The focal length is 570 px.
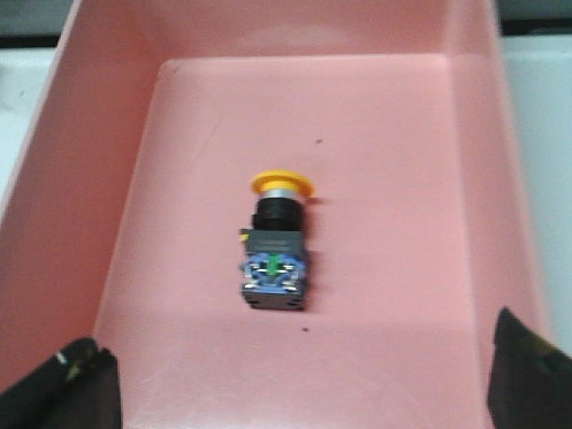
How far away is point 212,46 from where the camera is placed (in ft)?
1.403

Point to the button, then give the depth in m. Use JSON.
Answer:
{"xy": [275, 247], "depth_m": 0.320}

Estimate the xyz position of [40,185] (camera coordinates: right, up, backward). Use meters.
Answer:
(-0.126, 0.015, -0.295)

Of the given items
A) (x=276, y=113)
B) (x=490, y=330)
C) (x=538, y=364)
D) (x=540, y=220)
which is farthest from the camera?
(x=276, y=113)

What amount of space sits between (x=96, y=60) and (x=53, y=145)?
0.073 meters

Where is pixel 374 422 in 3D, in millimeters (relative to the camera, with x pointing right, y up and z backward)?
(46, -108, -294)

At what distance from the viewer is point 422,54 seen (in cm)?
41.7

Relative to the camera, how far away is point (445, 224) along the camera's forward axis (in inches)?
13.77

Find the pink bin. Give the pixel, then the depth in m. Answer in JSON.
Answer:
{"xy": [477, 165], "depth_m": 0.315}

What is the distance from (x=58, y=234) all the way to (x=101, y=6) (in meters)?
0.150

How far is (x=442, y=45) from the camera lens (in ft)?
1.330

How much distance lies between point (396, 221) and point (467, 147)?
0.061 metres

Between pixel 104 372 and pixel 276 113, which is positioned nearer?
pixel 104 372

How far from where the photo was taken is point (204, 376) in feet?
1.044

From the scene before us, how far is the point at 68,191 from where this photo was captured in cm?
31.9

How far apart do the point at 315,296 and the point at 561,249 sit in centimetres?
14.8

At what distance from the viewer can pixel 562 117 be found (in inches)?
15.11

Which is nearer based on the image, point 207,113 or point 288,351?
point 288,351

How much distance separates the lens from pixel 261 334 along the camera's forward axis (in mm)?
328
